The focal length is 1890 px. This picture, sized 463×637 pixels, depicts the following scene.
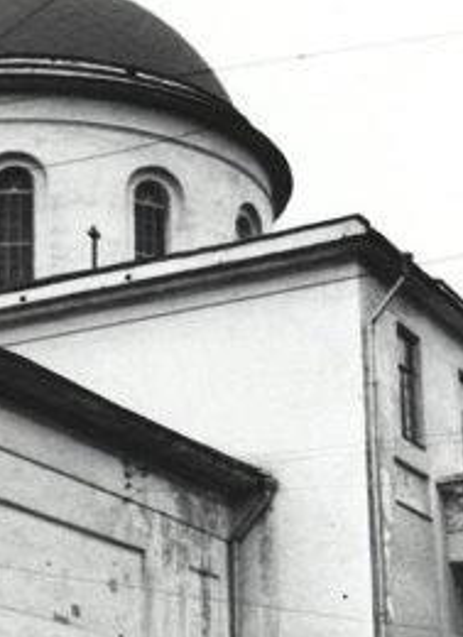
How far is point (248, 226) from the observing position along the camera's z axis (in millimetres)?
39565

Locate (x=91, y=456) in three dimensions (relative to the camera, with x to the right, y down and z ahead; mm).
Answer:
(-2096, 2071, 28346)

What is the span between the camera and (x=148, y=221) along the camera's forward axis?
124 feet

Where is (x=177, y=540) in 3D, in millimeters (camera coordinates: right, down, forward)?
(-858, 3533, 30091)

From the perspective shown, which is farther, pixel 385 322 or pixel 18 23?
pixel 18 23

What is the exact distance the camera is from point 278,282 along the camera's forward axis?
1286 inches

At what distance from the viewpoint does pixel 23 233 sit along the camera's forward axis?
37118 millimetres

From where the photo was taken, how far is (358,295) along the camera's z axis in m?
32.0

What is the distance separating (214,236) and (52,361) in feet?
17.7

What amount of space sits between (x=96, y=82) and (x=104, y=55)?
120 cm

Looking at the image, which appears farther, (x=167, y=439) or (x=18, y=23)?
(x=18, y=23)

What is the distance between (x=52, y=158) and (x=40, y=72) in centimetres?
169

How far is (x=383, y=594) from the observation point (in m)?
30.8

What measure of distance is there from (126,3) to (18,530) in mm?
17356

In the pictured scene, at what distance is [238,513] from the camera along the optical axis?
3182 centimetres

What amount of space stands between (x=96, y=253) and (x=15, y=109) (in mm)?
3267

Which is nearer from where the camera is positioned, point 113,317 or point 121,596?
point 121,596

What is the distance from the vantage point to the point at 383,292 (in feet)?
108

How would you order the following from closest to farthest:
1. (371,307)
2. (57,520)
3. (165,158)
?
(57,520), (371,307), (165,158)

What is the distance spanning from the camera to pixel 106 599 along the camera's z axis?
28.0m

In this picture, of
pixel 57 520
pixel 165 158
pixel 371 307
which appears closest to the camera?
pixel 57 520

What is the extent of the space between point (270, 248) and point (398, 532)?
530 cm

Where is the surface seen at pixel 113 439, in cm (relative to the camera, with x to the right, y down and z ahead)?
(-179, 184, 2885)
